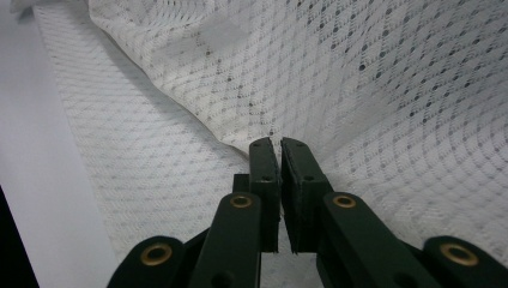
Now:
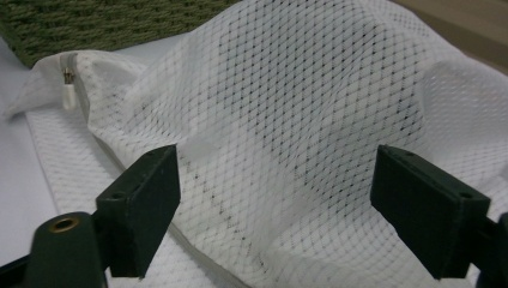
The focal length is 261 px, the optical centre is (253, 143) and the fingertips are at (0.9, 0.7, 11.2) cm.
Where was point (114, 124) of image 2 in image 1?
[123, 14]
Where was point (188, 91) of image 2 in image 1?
out of view
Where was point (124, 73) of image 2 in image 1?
out of view
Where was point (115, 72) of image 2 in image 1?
out of view
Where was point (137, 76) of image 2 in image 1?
out of view
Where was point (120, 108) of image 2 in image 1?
out of view
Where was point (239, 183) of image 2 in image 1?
[273, 80]
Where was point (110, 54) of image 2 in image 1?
out of view
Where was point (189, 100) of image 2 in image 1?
out of view
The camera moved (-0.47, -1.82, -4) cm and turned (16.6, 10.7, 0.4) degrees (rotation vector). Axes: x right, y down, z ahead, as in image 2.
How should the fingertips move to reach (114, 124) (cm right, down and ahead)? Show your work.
Same point in image 1: (123, 14)
Lens distortion: small
Corrected for the turn = (123, 14) rotated by (-16.6, -10.7, -0.4) degrees = (71, 91)
Parallax in x = 71 - 114 = -43 px
Pixels from centre = 71 - 253 = -182 px
Depth = (focal length · move right - pixels from centre · move ahead) / parallax = (261 · (-0.47) - (-182) · (-4)) / (-43) = (-122.67 - 728) / (-43) = -850.67 / (-43) = 19.8 cm
Right of the camera = (x - centre x) · depth / focal length = (114 - 253) · 19.8 / 261 = -10.5 cm
Down from the camera = (y - centre y) · depth / focal length = (124 - 143) · 19.8 / 261 = -1.4 cm
Offset = (right, down, depth) - fingertips = (-10.5, -1.4, 19.8) - (0.9, 0.7, 11.2) = (-11.4, -2.1, 8.6) cm
If I closed now, would that point be between the fingertips? no
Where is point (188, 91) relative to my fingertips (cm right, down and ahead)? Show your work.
Same point in image 1: out of view, so can't triangulate
Estimated depth ≈ 18.0 cm
Right of the camera = (x - centre x) · depth / focal length = (188 - 253) · 18.0 / 261 = -4.5 cm
Down from the camera = (y - centre y) · depth / focal length = (91 - 143) · 18.0 / 261 = -3.6 cm
Offset = (right, down, depth) - fingertips = (-4.5, -3.6, 18.0) - (0.9, 0.7, 11.2) = (-5.4, -4.3, 6.8) cm
If I closed now, would that point be between the fingertips? no
